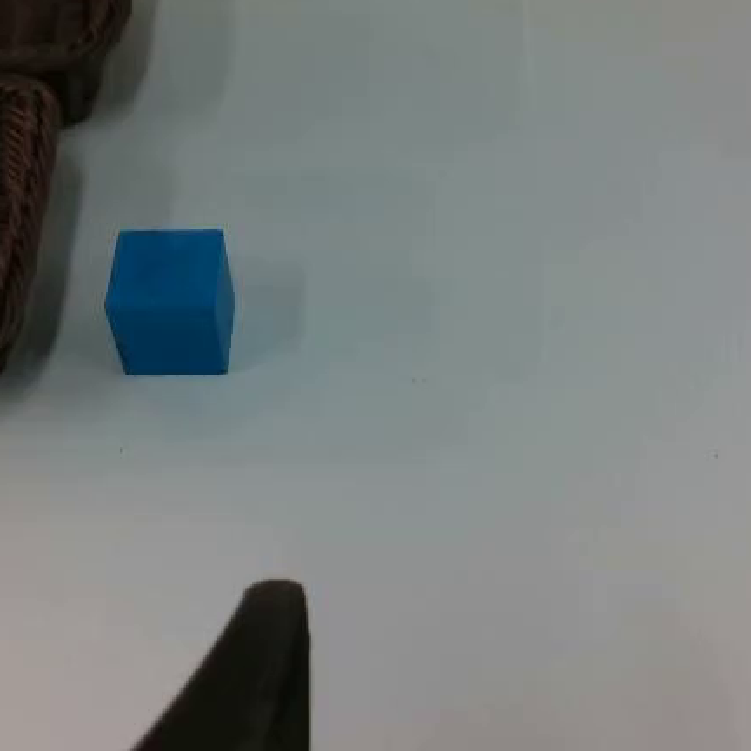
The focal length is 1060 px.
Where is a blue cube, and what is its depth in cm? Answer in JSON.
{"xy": [167, 301], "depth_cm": 46.6}
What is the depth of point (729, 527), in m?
0.443
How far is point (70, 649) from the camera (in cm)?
41.6
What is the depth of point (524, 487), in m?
0.458
